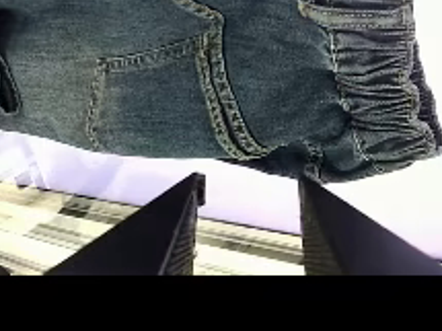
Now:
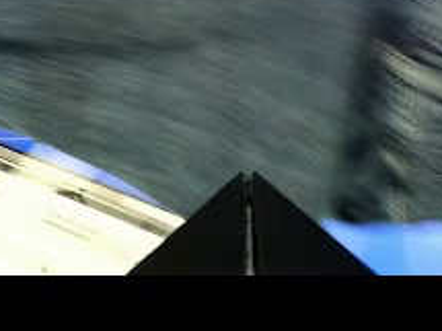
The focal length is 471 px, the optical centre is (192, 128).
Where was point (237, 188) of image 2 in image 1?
on the gripper
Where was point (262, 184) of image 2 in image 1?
on the gripper
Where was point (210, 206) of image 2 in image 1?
on the gripper
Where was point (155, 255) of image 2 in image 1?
on the gripper
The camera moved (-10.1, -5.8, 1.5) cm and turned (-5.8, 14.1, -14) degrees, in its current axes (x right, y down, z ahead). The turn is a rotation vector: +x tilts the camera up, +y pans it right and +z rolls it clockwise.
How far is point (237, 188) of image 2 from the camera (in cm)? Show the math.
Same point in image 1: it moves with the camera, so can't triangulate
Depth by eye ≈ 14.9 cm
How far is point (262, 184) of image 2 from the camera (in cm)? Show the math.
Same point in image 1: it moves with the camera, so can't triangulate
Depth by eye ≈ 15.3 cm
